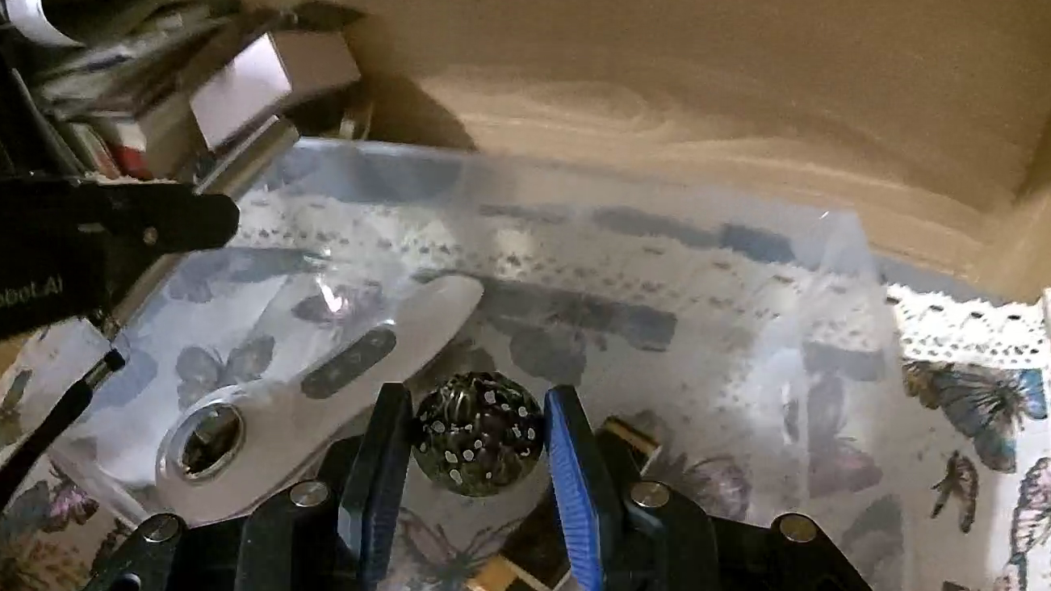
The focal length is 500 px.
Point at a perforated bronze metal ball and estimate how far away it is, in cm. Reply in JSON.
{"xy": [479, 442], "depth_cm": 10.2}
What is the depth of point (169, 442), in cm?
14.0
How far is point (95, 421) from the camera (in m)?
0.183
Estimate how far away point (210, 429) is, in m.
0.145
